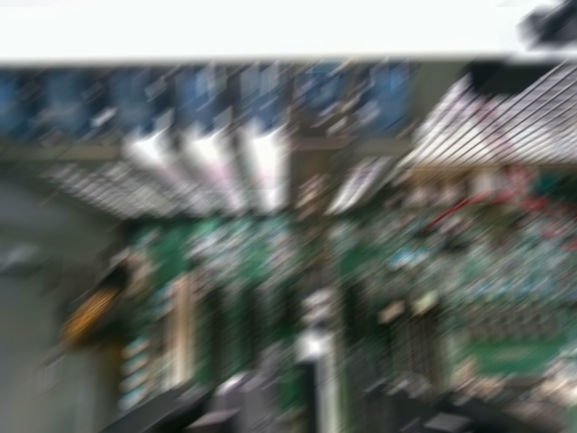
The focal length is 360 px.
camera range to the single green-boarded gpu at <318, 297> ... 15.4 cm
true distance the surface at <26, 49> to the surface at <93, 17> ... 1.7 cm
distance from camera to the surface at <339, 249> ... 22.5 cm
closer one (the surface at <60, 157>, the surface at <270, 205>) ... the surface at <60, 157>
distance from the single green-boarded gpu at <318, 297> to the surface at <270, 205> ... 8.7 cm
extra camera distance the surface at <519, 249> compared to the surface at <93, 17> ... 14.4 cm
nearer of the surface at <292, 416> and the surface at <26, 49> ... the surface at <26, 49>
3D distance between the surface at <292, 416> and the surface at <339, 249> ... 10.2 cm
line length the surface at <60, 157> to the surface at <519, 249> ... 25.4 cm
